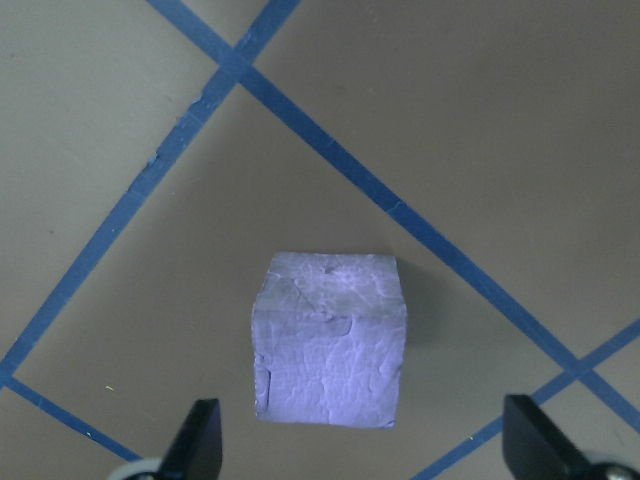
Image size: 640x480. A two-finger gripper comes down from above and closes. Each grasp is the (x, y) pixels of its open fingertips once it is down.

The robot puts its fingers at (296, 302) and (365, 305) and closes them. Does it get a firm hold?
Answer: No

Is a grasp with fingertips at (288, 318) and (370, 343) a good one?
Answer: No

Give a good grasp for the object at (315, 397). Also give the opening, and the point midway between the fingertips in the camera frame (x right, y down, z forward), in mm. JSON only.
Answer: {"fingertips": [[244, 328], [418, 335]], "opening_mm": 83, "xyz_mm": [2, 45, 219]}

